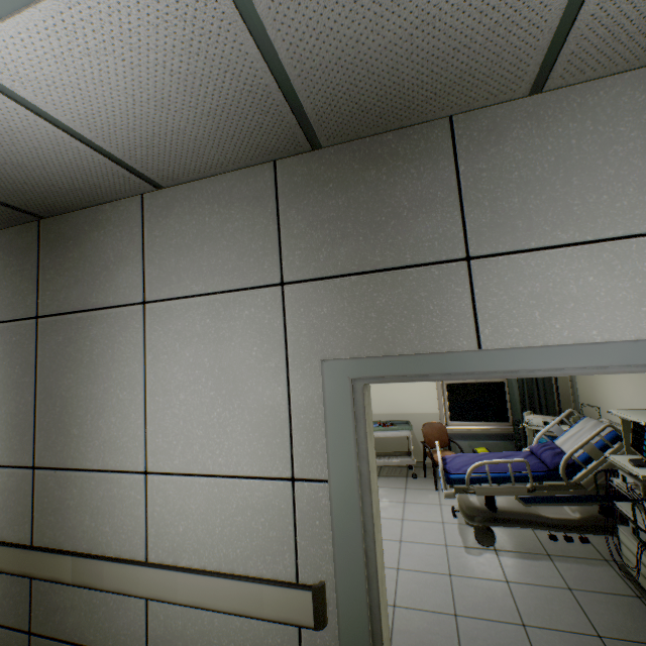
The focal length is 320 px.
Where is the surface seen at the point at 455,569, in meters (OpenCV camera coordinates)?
(1.33, 2.47, 3.23)

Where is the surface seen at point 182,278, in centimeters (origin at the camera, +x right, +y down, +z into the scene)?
(-83, -27, 191)

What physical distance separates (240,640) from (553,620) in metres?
2.56

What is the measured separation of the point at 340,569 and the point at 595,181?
6.67ft

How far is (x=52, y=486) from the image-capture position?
2.07 m

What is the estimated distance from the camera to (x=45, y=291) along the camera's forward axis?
7.31ft

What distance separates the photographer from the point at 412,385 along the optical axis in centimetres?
626

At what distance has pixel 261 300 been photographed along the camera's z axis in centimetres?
175

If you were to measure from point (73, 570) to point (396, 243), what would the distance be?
8.58 feet

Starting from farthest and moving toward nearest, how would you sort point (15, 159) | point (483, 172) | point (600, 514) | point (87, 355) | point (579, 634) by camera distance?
point (600, 514), point (579, 634), point (87, 355), point (15, 159), point (483, 172)

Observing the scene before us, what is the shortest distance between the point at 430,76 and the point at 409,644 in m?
3.61

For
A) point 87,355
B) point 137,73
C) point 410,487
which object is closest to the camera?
point 137,73

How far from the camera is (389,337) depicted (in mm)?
1542

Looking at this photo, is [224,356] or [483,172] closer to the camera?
[483,172]

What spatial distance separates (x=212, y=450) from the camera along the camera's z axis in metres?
1.77

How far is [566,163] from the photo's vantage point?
4.55 ft

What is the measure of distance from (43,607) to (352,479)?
2.21 meters

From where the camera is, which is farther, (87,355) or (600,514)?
(600,514)

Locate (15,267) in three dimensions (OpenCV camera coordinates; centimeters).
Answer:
(-222, -40, 234)

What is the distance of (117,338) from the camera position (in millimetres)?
2016

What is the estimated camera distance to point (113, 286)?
2059mm

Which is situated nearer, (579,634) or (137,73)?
(137,73)

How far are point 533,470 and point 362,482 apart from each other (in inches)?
116
